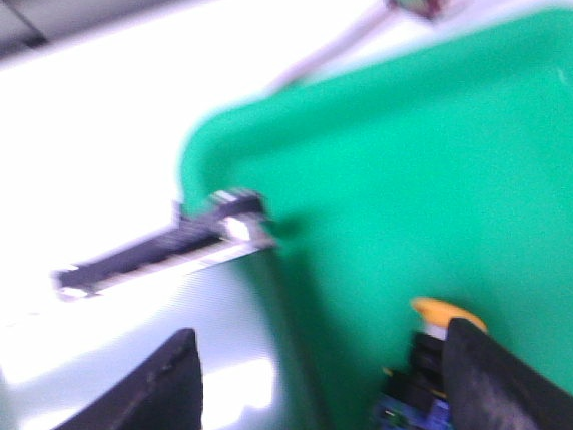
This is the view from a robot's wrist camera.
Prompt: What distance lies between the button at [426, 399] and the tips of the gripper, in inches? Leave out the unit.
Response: 5.6

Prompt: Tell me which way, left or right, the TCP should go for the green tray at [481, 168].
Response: right

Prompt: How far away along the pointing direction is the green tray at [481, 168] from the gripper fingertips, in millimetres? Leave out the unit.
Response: 197

